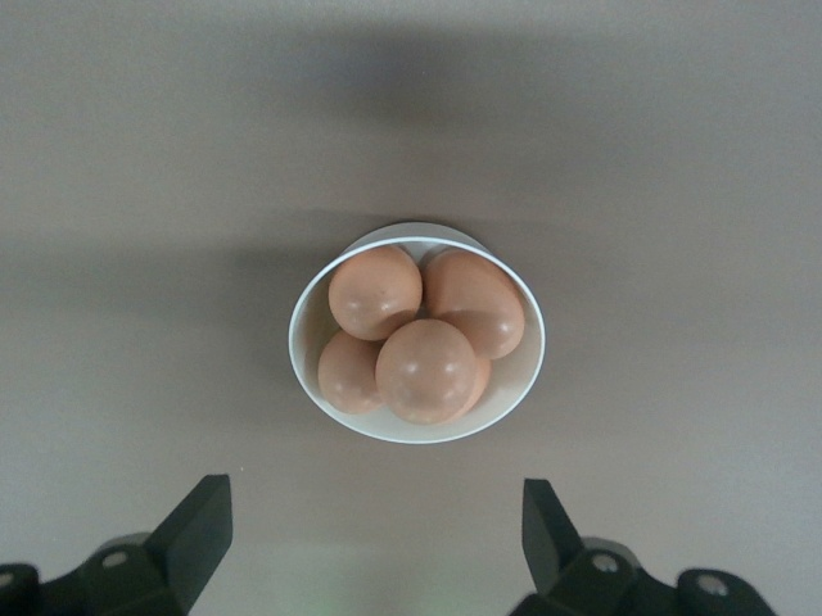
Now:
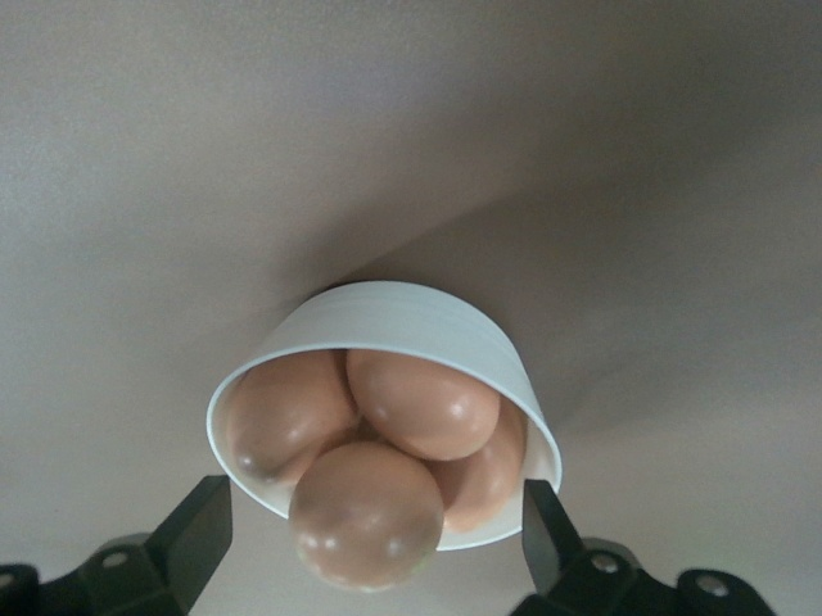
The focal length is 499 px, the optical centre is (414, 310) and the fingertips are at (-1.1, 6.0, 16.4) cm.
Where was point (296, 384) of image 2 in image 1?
[391, 261]
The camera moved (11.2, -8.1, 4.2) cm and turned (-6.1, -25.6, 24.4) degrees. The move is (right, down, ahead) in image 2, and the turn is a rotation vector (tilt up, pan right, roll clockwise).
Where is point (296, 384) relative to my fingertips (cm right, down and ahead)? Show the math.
Match in image 1: (391, 261)
Lens distortion: small
Without the rotation = (391, 261) rotated by (6.1, 25.6, -24.4) degrees = (587, 167)
Parallax in x = 587 - 296 = 291 px
Pixels from centre = 587 - 414 = 173 px
Depth = (focal length × move right - pixels from centre × move ahead) / parallax = (499 × 11.2 - 173 × 4.2) / 291 = (5588.8 - 726.6) / 291 = 4862.2 / 291 = 16.7 cm
Right of the camera = (x - centre x) × depth / focal length = (296 - 414) × 16.7 / 499 = -3.9 cm
Down from the camera = (y - centre y) × depth / focal length = (384 - 310) × 16.7 / 499 = 2.5 cm
From the fingertips = (right, down, depth) - fingertips = (-3.9, 2.5, 16.7) - (-1.1, 6.0, 16.4) = (-2.8, -3.5, 0.3) cm
Between the fingers? no
